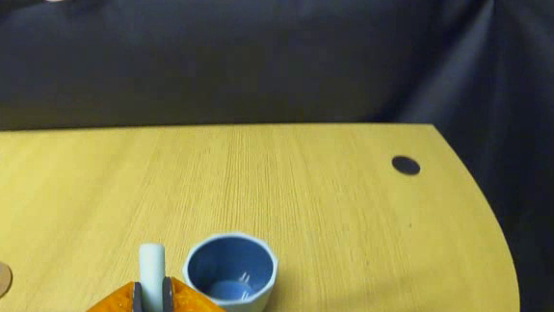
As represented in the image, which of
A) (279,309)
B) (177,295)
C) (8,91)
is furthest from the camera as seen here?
(8,91)

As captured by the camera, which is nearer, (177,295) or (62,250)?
(177,295)

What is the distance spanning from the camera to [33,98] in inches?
19.23

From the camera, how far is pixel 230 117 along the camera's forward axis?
2.004 feet

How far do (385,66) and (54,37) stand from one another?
2.131 feet

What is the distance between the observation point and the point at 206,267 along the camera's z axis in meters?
0.270

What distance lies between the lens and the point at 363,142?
1.922ft

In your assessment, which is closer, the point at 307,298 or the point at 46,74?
the point at 307,298

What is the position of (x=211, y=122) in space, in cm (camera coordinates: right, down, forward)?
(-13.1, -7.6, 61.1)

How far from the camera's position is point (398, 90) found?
24.26 inches

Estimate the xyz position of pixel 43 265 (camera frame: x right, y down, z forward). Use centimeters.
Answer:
(-28.7, 17.1, 29.3)

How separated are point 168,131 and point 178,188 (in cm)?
19.7

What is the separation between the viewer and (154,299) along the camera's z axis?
0.394 feet

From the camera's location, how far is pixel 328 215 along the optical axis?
16.59 inches

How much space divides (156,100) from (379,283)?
52.0cm

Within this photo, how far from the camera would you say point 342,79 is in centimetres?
58.5

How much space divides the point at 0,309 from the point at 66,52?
0.522 meters

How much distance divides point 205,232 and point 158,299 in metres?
0.270

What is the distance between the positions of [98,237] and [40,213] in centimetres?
12.9

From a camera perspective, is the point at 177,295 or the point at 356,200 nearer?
the point at 177,295

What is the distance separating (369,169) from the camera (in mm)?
513

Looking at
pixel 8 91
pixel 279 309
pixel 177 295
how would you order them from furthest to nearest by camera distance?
pixel 8 91
pixel 279 309
pixel 177 295

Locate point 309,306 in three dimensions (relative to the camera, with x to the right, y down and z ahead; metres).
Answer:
(0.052, 0.180, 0.302)
